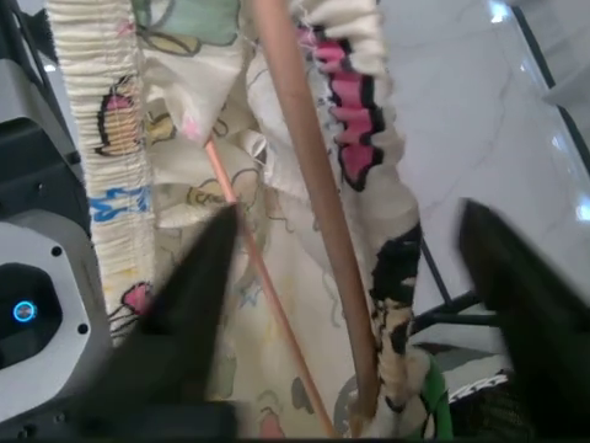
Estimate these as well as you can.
* **camera-to-point at 36,231 distance:** 309mm
* **nearer the camera, the point at 570,262 or the point at 33,346:** the point at 33,346
* **camera depth of the point at 568,211:** 1246mm
* **greater camera distance (the point at 450,295, the point at 80,335):** the point at 450,295
* **the point at 441,284 distance from viewpoint:** 1125mm
